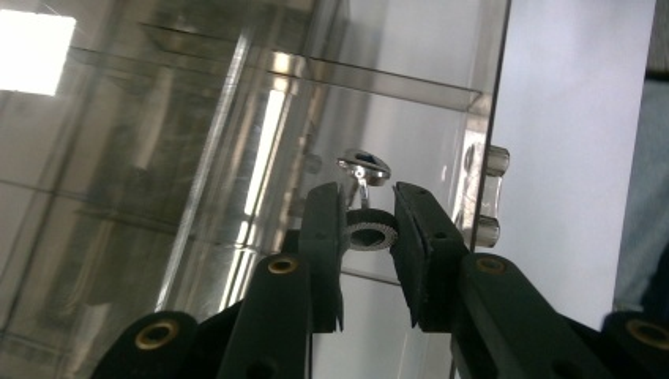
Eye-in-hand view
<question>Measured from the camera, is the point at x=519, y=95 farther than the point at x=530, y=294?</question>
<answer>Yes.</answer>
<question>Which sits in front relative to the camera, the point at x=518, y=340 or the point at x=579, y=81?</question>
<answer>The point at x=518, y=340.</answer>
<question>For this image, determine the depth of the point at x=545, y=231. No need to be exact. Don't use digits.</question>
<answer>Twenty centimetres.</answer>
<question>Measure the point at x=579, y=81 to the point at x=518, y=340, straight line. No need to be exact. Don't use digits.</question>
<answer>Twenty-two centimetres.</answer>
